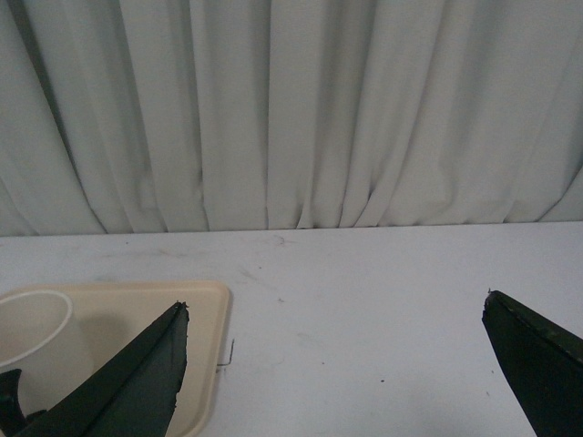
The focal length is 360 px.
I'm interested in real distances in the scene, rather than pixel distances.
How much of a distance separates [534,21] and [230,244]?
0.514 metres

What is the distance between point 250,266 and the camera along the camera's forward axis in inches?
21.47

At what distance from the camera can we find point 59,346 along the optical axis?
12.68 inches

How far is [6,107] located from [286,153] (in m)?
0.377

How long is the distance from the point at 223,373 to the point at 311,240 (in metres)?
0.275

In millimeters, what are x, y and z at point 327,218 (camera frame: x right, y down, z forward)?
(61, -7, 622)

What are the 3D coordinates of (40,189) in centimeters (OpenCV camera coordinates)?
(-38.9, -5.1, 55.5)

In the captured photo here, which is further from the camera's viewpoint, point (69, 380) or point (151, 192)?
point (151, 192)

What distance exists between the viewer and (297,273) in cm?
53.0

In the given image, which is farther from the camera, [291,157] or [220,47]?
[291,157]

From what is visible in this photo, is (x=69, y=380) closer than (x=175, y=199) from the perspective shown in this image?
Yes

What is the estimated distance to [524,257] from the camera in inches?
22.19

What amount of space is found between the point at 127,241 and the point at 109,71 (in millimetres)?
272

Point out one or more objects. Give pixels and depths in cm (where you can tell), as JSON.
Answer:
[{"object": "plate", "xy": [196, 299], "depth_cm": 48.1}, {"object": "handle", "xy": [10, 391]}, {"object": "mug", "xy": [31, 336]}]

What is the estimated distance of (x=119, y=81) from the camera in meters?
0.462

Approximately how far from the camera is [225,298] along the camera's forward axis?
473 millimetres

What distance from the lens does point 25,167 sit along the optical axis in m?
0.529

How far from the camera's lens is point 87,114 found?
0.495 m
